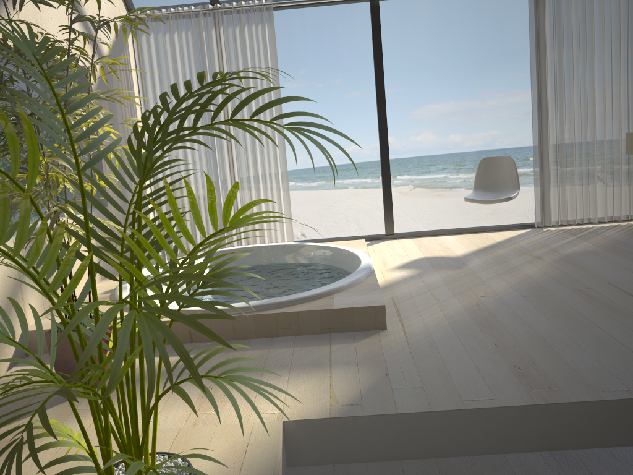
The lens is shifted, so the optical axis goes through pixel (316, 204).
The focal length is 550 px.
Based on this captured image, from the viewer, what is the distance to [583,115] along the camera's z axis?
4.57 meters

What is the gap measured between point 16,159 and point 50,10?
2.72m

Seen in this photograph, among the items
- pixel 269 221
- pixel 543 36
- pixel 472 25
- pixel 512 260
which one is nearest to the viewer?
pixel 269 221

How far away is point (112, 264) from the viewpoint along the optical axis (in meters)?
1.10

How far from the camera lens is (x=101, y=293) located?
3.34 m

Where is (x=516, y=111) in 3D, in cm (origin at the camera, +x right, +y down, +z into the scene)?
(519, -243, 1419)

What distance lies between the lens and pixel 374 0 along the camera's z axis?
4586 mm

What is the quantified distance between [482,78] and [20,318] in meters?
14.5

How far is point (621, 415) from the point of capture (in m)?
1.87

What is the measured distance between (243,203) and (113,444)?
2978mm

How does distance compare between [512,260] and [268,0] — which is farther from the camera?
[268,0]

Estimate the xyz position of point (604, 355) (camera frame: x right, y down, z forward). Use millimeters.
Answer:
(1158, 609, 2203)

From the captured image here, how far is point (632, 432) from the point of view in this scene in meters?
1.87

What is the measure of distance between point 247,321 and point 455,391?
1102 millimetres

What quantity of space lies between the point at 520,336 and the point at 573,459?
68 centimetres

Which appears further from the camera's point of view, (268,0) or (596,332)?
(268,0)

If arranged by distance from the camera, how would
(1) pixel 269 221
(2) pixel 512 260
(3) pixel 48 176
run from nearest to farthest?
(1) pixel 269 221
(3) pixel 48 176
(2) pixel 512 260

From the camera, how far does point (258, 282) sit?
3.70 m

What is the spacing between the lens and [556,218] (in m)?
4.66

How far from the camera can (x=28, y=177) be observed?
41.4 inches

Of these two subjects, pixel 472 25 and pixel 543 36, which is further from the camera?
pixel 472 25

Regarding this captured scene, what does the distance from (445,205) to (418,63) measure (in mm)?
3886

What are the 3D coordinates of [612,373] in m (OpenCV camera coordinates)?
(1.11, 0.63, 2.05)
